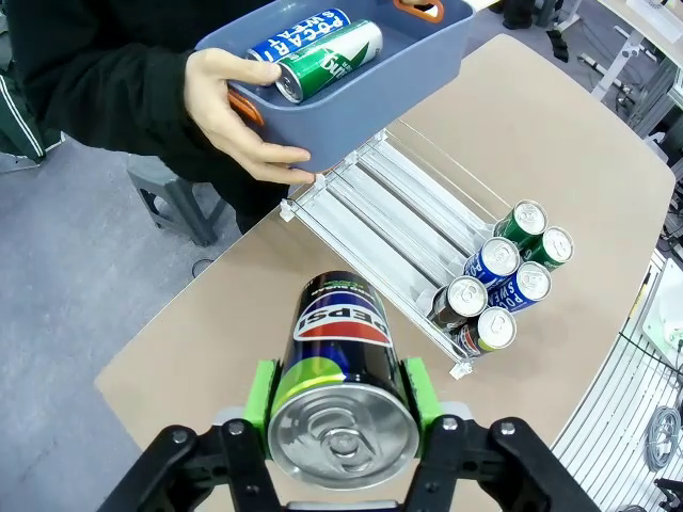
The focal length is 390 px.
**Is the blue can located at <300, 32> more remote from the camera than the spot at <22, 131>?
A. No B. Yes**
A

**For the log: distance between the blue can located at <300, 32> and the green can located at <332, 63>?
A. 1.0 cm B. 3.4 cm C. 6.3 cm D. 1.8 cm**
C

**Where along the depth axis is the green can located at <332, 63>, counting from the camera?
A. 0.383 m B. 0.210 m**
A

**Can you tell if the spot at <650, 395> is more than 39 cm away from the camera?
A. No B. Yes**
B

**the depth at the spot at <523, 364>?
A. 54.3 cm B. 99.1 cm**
A

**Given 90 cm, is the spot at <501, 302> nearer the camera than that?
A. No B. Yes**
B

